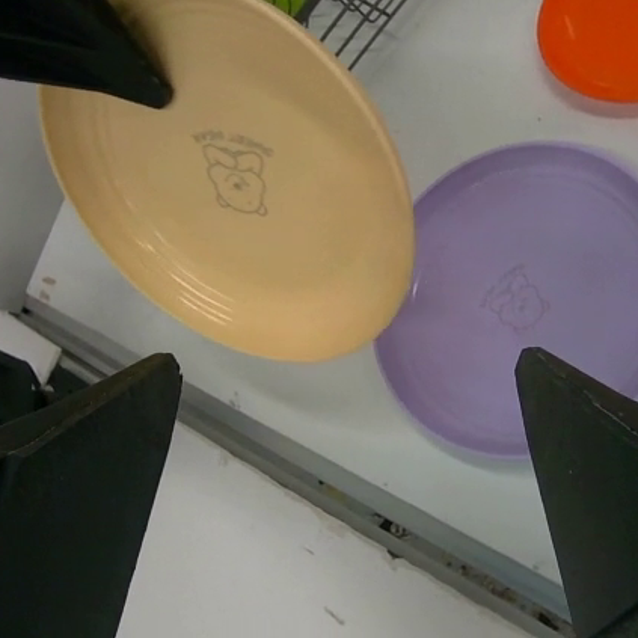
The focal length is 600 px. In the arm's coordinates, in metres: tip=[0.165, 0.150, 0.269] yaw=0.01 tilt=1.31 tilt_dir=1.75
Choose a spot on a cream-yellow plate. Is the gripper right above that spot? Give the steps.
Cream-yellow plate: at (249, 204)
Going straight down, the gripper lands at: (590, 453)
Error right in the image ~ -0.103 m
Error up in the image ~ 0.108 m
Image right, in the arm's axes = (cos(yaw), sin(yaw)) = (cos(0.01), sin(0.01)) = (1.000, 0.010)
Image up, in the arm's axes = (-sin(yaw), cos(yaw)) = (-0.010, 1.000)
Move = error right * image right + error up * image up = -0.103 * (1.000, 0.010) + 0.108 * (-0.010, 1.000) = (-0.104, 0.107) m
Target = tip + move = (0.165, 0.150) + (-0.104, 0.107) = (0.061, 0.257) m
Length of the move = sqrt((-0.104)**2 + 0.107**2) = 0.149 m
Lined up (within 0.02 m)? 0.149 >= 0.02, so no
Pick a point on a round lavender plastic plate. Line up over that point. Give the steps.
Round lavender plastic plate: at (551, 251)
Going straight down, the gripper lands at: (590, 453)
Error right in the image ~ -0.004 m
Error up in the image ~ 0.126 m
Image right, in the arm's axes = (cos(yaw), sin(yaw)) = (cos(0.01), sin(0.01)) = (1.000, 0.010)
Image up, in the arm's axes = (-sin(yaw), cos(yaw)) = (-0.010, 1.000)
Move = error right * image right + error up * image up = -0.004 * (1.000, 0.010) + 0.126 * (-0.010, 1.000) = (-0.005, 0.126) m
Target = tip + move = (0.165, 0.150) + (-0.005, 0.126) = (0.160, 0.276) m
Length of the move = sqrt((-0.005)**2 + 0.126**2) = 0.126 m
Already lined up (within 0.02 m)? 0.126 >= 0.02, so no
